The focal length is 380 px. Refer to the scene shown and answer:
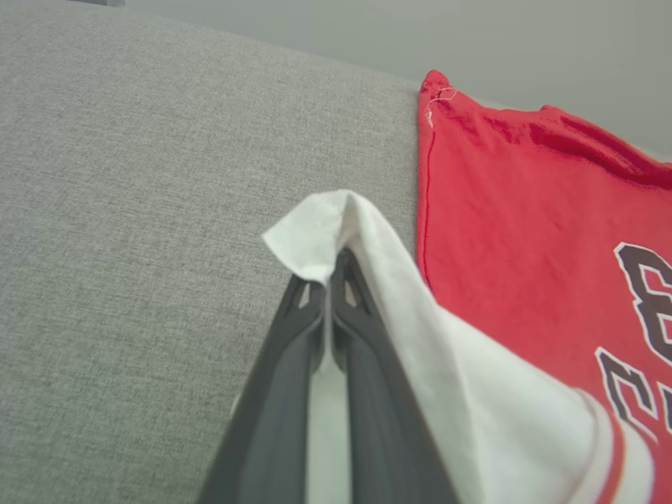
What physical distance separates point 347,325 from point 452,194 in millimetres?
170

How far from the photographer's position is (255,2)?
1.620ft

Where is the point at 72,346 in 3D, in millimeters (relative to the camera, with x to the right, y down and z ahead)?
(-94, 34, 128)

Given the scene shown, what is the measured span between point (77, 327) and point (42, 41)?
9.05 inches

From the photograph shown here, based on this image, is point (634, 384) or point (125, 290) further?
point (634, 384)

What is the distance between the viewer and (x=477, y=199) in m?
0.229

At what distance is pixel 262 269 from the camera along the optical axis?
16.5cm

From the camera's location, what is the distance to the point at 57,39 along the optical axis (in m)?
0.240

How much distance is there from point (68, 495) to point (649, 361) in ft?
0.812

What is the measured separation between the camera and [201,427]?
126 millimetres

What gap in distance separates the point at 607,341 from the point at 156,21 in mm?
385

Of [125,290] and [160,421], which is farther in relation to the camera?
[125,290]

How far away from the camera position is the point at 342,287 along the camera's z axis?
0.085 m

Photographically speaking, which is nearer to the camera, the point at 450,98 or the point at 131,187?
the point at 131,187

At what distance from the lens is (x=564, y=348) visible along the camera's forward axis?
0.593 ft

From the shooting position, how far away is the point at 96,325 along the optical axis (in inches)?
5.29

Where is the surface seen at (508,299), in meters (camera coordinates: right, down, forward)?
(0.084, 0.023, 0.189)

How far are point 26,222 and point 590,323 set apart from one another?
268 millimetres

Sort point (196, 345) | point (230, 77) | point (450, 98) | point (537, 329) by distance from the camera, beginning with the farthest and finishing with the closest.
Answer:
point (450, 98) > point (230, 77) > point (537, 329) > point (196, 345)

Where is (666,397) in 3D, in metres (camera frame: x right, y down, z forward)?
(0.153, 0.068, 0.179)

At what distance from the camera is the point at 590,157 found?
0.293m

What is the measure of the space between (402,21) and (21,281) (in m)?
0.528

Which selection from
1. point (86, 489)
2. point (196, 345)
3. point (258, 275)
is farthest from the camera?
point (258, 275)
